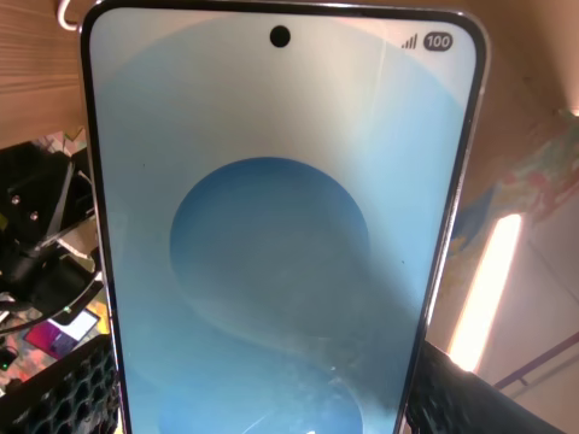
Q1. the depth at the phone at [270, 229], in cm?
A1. about 7.7 cm

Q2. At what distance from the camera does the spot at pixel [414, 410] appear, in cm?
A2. about 9.1 cm

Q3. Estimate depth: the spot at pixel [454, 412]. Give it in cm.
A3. about 7.2 cm

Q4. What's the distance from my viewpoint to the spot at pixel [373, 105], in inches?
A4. about 2.7 in

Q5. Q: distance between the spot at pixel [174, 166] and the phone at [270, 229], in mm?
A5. about 22 mm

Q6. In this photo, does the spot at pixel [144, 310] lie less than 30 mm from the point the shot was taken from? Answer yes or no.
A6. no

